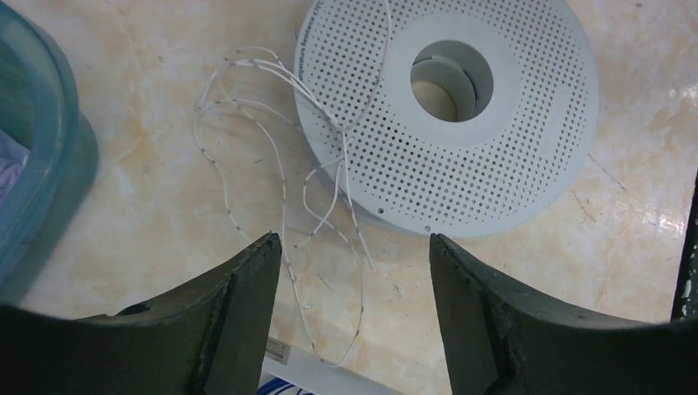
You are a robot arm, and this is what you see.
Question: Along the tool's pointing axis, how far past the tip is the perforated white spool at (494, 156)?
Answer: 80 mm ahead.

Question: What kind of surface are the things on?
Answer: A beige, marbled surface

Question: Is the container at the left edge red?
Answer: No, the container at the left edge is teal.

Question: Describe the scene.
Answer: A white spool with a perforated flange lies on a beige, marbled surface, with thin, pale strands tangled beside and across it. Part of a teal container is at the left edge. Two black gripper fingers reach in from the bottom.

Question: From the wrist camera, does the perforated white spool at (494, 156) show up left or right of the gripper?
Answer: From what I can see, right.

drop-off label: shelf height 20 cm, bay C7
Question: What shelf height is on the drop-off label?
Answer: 20 cm

